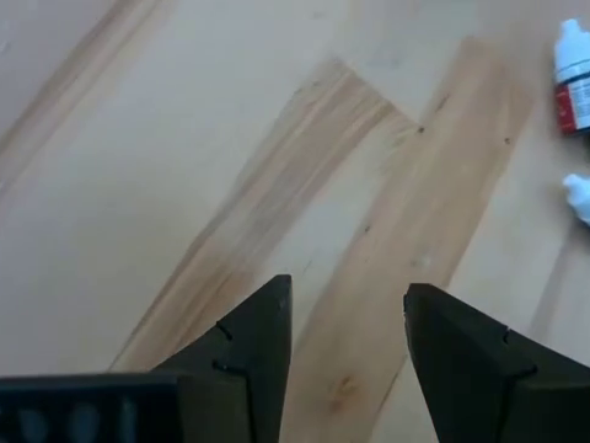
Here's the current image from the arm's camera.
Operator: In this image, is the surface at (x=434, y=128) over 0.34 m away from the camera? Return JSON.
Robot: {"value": false}
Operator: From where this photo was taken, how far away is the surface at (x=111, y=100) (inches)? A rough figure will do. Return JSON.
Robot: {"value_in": 5}
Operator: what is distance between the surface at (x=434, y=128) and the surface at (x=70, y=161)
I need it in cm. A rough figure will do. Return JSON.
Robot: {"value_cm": 12}
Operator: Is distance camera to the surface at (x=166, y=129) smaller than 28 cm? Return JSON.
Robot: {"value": true}
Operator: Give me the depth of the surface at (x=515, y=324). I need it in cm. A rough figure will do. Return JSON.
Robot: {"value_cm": 16}
